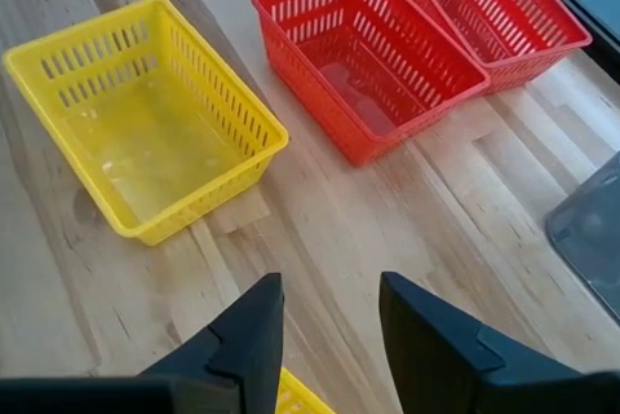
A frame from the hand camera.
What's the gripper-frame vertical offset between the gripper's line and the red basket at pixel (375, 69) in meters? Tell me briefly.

That's 0.050 metres up, gripper frame.

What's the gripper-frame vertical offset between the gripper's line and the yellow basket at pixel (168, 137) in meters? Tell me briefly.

That's 0.003 metres up, gripper frame.

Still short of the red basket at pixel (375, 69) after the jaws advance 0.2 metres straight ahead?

yes

